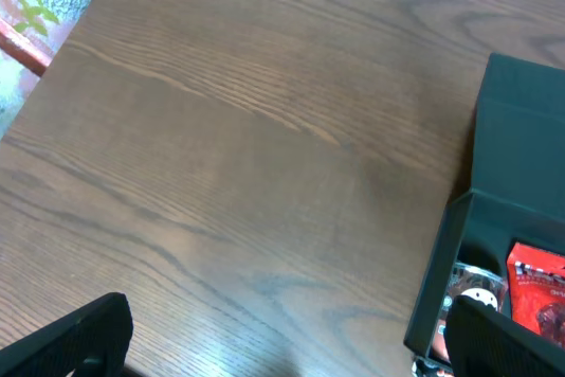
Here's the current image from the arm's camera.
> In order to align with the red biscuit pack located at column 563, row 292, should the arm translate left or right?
Right, as far as I can tell.
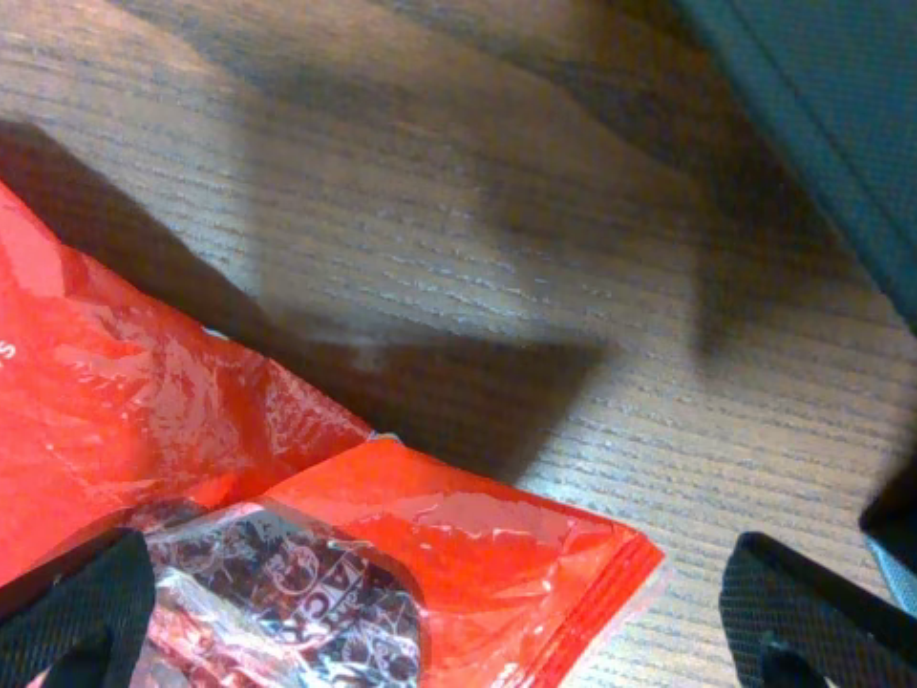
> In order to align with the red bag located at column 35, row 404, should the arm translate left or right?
Left, as far as I can tell.
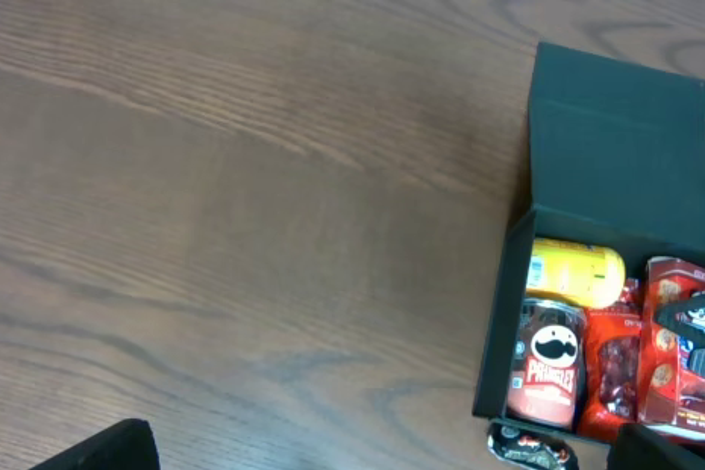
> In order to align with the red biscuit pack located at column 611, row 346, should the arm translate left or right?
Right, as far as I can tell.
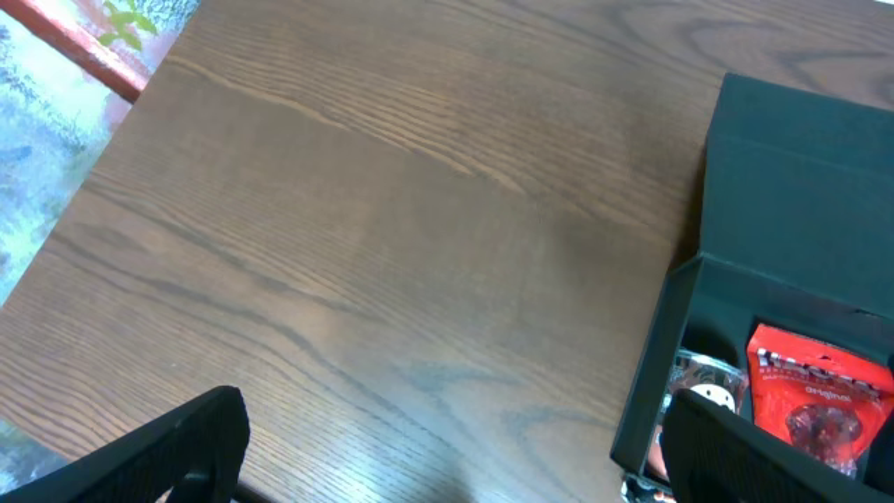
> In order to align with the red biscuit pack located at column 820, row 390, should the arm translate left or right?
Right, as far as I can tell.
